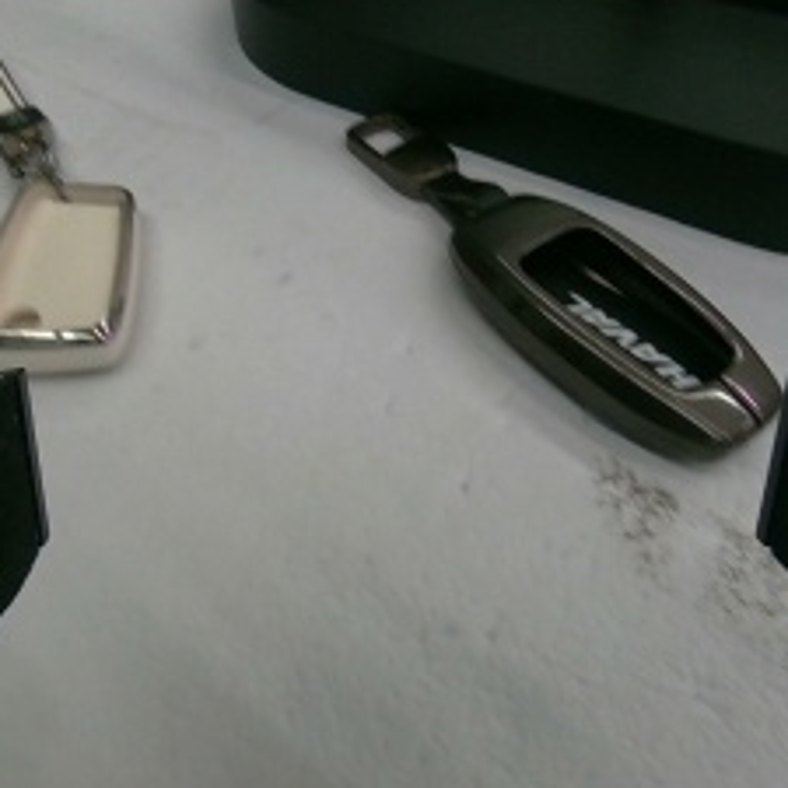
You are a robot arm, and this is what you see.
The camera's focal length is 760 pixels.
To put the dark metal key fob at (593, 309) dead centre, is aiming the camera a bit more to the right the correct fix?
yes
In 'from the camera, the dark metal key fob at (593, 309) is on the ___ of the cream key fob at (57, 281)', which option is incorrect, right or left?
left
